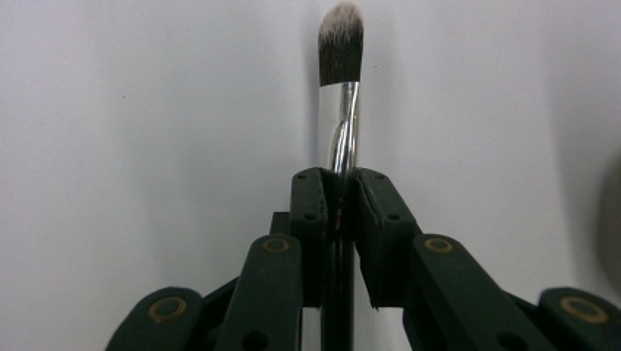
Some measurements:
Input: Say the depth of the makeup brush located at (x=340, y=95).
Output: approx. 7.9 cm
Input: From where the camera is, is the surface at (x=330, y=299) the more distant one compared to the surface at (x=302, y=125)? Return a boolean.
Output: false
Input: Could you estimate how far the surface at (x=459, y=123) is from the camera?
Output: approx. 12.2 cm
Input: Camera distance of the surface at (x=431, y=217)?
Output: approx. 12.5 cm
Input: What's the distance from my viewpoint to the surface at (x=428, y=120)?
Output: approx. 12.2 cm
Input: How far is the surface at (x=426, y=185) from me, looking through this camera?
Output: approx. 12.4 cm
Input: Could you estimate how far the surface at (x=144, y=168) is from the camera?
Output: approx. 11.7 cm
